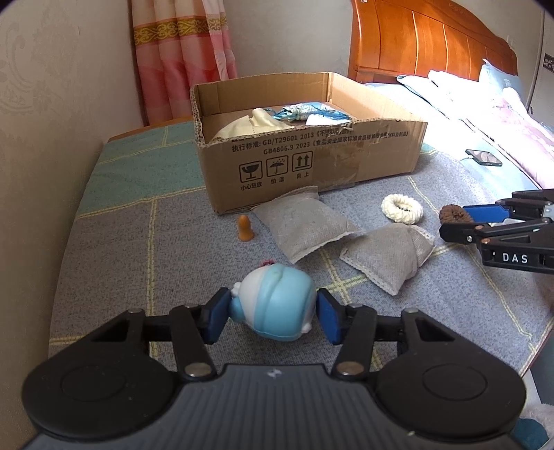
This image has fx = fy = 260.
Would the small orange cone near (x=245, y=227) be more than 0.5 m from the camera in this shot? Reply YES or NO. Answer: NO
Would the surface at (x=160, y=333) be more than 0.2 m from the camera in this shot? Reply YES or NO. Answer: NO
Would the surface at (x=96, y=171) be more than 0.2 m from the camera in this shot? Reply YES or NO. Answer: YES
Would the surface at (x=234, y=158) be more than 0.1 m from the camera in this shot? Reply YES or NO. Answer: YES
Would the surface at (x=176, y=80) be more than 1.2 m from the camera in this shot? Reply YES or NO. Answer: NO
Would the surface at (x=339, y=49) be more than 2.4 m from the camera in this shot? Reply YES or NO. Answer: NO
